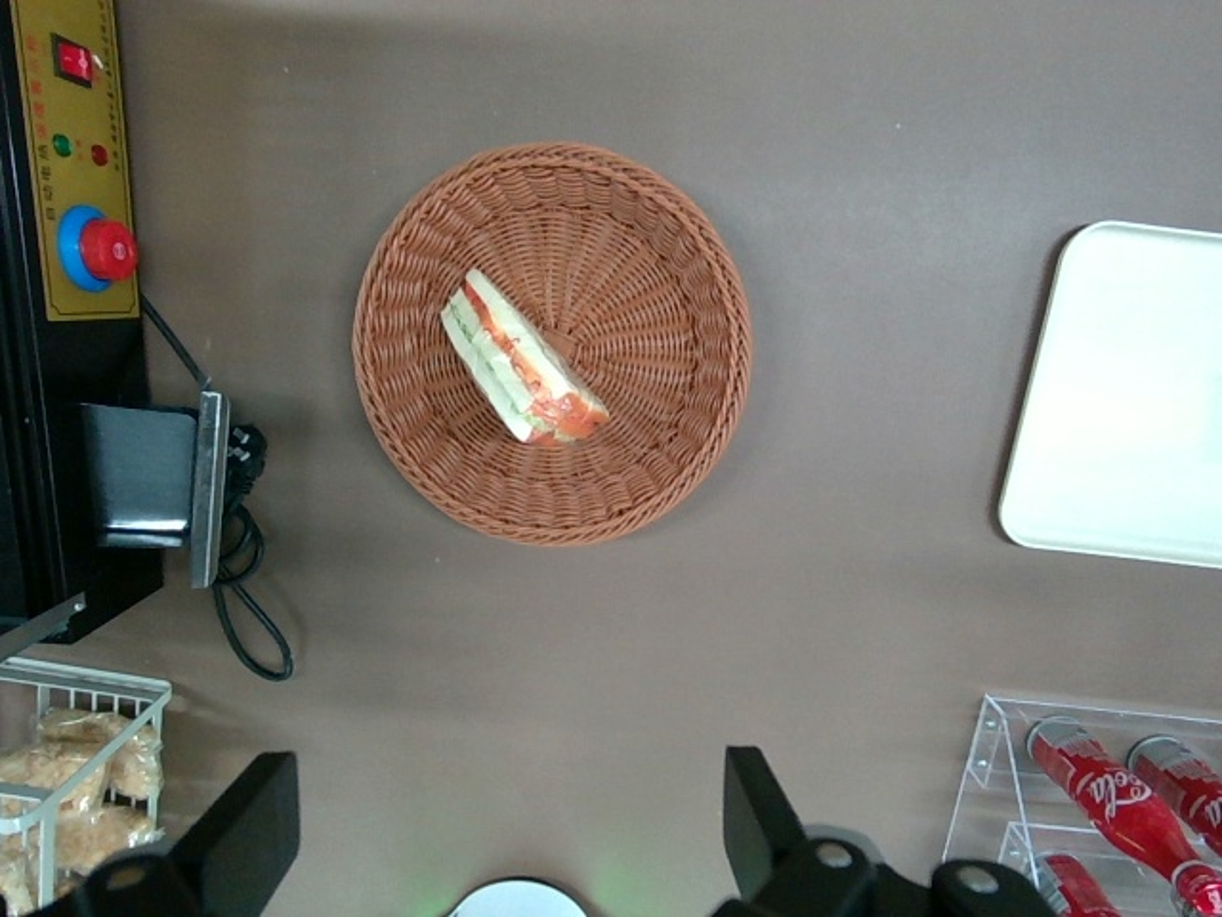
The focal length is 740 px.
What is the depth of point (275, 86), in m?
0.557
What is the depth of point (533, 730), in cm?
67.6
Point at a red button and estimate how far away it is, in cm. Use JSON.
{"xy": [109, 251], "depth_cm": 50.7}
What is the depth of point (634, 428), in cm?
59.7
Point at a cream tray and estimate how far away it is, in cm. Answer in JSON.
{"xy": [1127, 383], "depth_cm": 60.0}
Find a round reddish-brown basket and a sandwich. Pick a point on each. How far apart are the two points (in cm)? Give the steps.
Round reddish-brown basket: at (650, 251), depth ~ 56.5 cm
Sandwich: at (518, 358), depth ~ 49.9 cm
Gap in the image plane ~ 13.0 cm
Depth gap = 56.5 - 49.9 = 6.6 cm
Total distance = sqrt(gap in the image plane**2 + depth gap**2) = sqrt(13.0**2 + 6.6**2) = 14.6 cm
